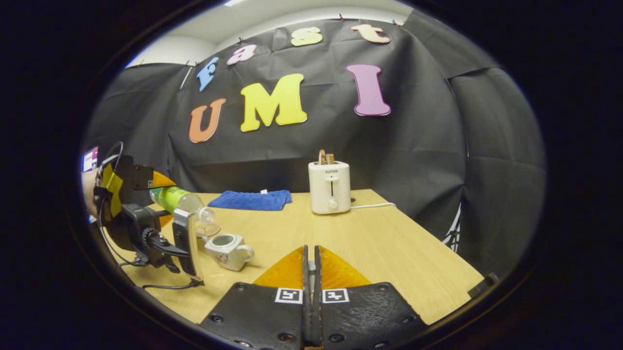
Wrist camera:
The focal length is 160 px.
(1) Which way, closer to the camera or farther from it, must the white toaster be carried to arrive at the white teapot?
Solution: closer
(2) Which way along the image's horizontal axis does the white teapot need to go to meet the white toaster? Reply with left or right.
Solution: right
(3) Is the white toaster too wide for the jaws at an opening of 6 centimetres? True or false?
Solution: True.
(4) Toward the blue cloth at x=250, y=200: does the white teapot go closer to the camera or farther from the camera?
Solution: farther
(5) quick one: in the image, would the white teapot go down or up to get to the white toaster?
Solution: up
